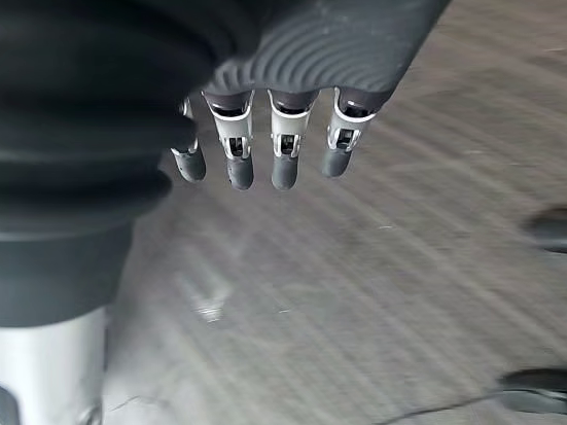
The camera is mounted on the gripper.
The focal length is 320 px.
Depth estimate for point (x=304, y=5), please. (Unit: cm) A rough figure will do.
About 8 centimeters
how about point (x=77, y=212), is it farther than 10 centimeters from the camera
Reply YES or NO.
NO
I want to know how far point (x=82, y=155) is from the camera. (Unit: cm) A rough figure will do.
About 5 centimeters
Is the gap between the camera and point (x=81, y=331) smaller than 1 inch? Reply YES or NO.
NO
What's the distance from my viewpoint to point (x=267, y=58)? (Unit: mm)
About 92 millimeters
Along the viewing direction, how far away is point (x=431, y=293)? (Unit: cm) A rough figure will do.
About 66 centimeters
